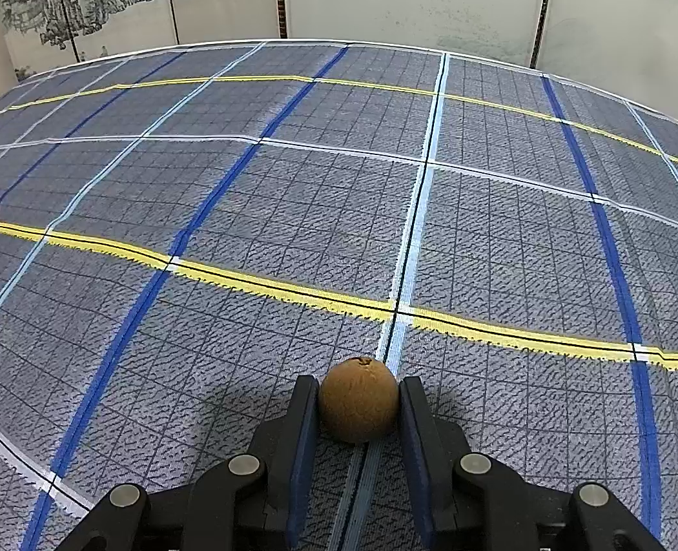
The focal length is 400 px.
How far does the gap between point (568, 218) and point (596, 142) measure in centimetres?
12.1

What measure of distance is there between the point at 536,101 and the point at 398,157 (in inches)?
6.72

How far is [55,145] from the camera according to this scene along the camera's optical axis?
27.6 cm

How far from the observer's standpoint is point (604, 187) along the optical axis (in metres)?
0.207

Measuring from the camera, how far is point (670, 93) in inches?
18.32

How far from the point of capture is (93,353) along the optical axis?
139 mm

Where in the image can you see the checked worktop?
[489, 237]

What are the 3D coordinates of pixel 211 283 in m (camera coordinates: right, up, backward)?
(-0.054, -0.003, -0.162)

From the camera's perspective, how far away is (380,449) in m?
0.115

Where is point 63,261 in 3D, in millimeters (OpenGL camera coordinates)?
(-148, 8, -176)

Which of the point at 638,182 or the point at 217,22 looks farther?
the point at 217,22

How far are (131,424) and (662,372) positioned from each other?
0.686 ft

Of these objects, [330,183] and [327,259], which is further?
[330,183]

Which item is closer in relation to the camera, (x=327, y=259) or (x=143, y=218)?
(x=327, y=259)

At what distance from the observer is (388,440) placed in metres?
0.117

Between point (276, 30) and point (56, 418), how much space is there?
825 millimetres

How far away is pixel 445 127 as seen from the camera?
248mm

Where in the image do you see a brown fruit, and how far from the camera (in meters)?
(358, 406), 0.105 meters

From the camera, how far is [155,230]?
18.6 centimetres
